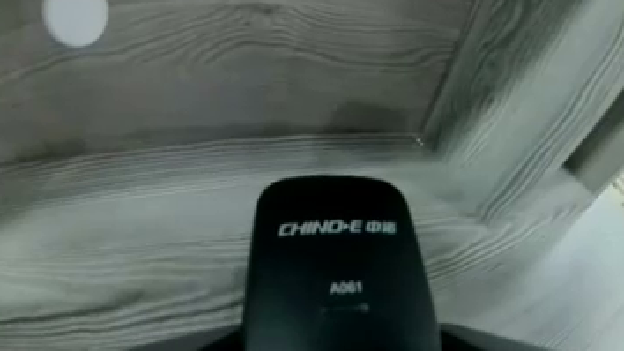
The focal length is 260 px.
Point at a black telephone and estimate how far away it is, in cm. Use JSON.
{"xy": [339, 274], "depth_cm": 8.6}
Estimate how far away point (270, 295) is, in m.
0.082
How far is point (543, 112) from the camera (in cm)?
14.8
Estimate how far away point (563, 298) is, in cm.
17.3
